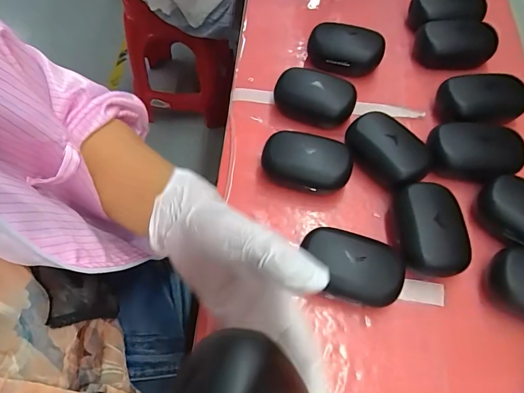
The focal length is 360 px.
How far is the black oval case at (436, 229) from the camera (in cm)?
32.2
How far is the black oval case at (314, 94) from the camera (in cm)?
39.3
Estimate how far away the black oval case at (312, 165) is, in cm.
35.7
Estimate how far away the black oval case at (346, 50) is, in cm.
42.3
